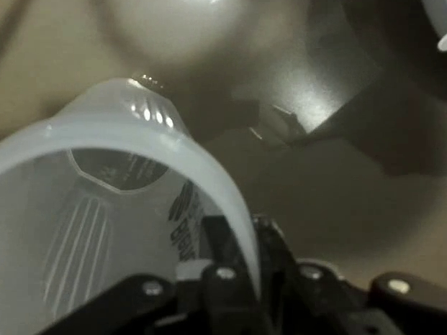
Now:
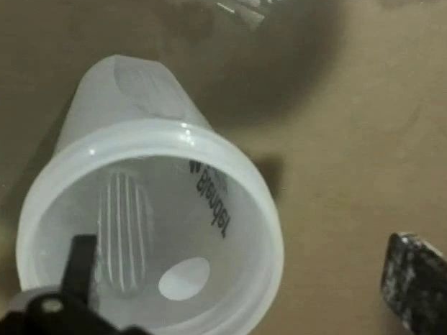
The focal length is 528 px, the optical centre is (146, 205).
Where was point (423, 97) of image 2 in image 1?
[423, 268]
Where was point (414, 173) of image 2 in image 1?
out of view
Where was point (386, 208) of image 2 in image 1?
out of view
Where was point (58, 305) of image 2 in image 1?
on the gripper
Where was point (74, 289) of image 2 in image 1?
on the gripper
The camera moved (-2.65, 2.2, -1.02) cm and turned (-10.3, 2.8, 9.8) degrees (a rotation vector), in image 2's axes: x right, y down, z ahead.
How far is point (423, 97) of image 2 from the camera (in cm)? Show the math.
In image 1: (423, 268)
Lens distortion: small
With the camera's turn undone = (423, 268) rotated by (10.3, -2.8, -9.8) degrees = (390, 128)
Parallax in x = 390 - 423 = -33 px
Pixels from centre = 390 - 146 = 244 px
Depth = (focal length × move right - pixels from centre × move ahead) / parallax = (528 × (-2.65) - 244 × (-1.02)) / (-33) = (-1399.2 - (-248.88)) / (-33) = -1150.32 / (-33) = 34.9 cm
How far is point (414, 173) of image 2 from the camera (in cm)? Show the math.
In image 1: out of view, so can't triangulate
Depth by eye ≈ 37.3 cm
